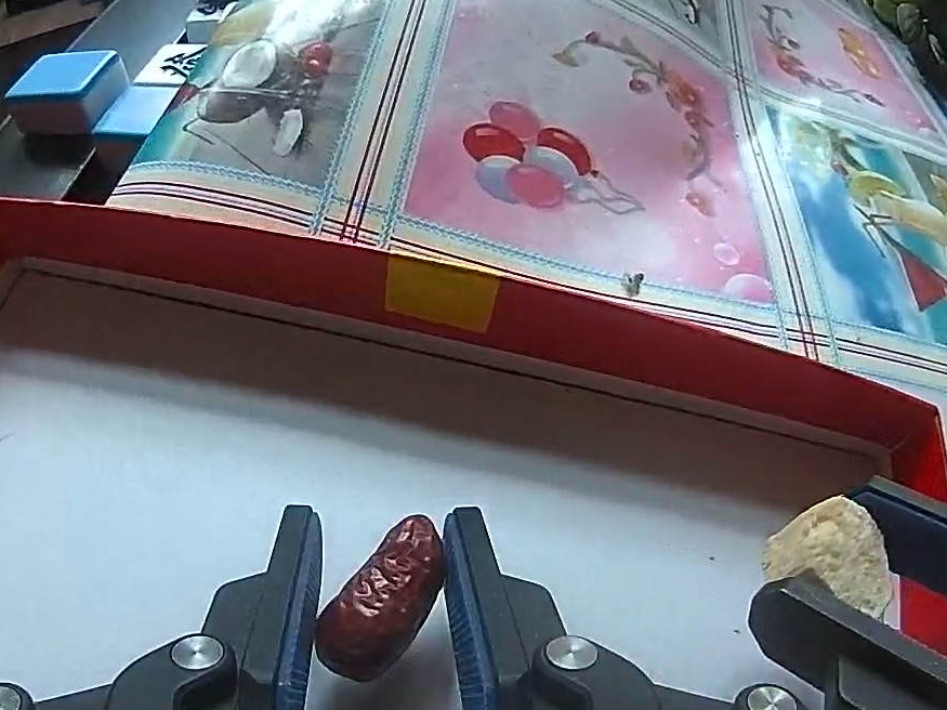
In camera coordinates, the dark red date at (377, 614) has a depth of 10 centimeters.
